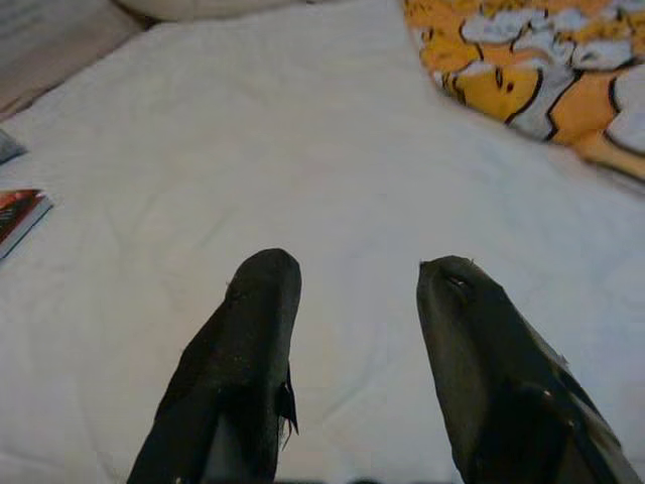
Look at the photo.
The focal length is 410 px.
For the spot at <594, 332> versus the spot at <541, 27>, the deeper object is the spot at <541, 27>.
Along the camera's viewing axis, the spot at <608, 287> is 0.300 m out.
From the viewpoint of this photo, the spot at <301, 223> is 0.405 m away.
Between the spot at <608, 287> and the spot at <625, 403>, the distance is 0.087 m.
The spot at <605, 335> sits 0.276 m from the camera.
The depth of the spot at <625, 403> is 0.249 m.
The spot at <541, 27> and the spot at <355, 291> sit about 0.621 m from each other.
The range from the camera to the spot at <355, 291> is 0.334 m.
